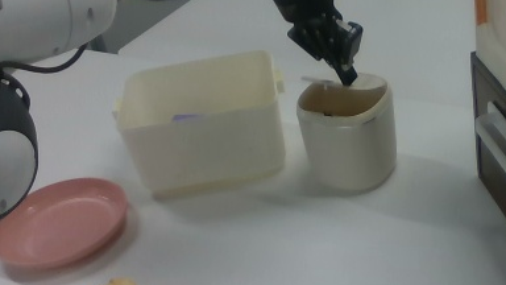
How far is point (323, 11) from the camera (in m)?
1.008
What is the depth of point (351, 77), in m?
1.091
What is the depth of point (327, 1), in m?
1.009
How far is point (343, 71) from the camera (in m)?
1.088
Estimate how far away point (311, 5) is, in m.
0.998
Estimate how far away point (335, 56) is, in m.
1.065
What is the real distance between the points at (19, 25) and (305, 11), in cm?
42.7
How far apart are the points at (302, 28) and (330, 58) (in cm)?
6.0
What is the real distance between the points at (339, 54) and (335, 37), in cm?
3.7
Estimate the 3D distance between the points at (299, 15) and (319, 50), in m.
0.079
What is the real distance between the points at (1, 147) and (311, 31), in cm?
53.6
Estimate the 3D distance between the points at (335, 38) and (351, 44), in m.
0.031
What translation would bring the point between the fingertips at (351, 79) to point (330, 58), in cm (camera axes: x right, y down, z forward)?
-2.8, -2.6, -3.0
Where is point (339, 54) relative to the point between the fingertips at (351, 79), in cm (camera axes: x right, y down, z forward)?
-1.6, -3.1, -3.9
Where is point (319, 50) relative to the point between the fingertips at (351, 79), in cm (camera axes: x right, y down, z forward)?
-4.2, -3.6, -4.0
